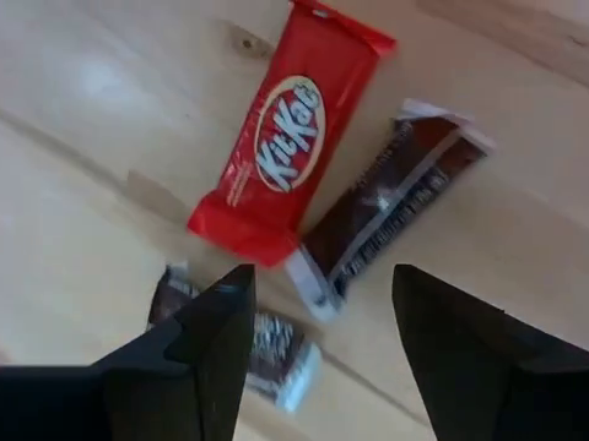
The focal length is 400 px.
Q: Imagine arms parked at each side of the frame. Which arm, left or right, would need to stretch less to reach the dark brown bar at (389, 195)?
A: right
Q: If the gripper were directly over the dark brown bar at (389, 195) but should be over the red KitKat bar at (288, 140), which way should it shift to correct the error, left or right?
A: left
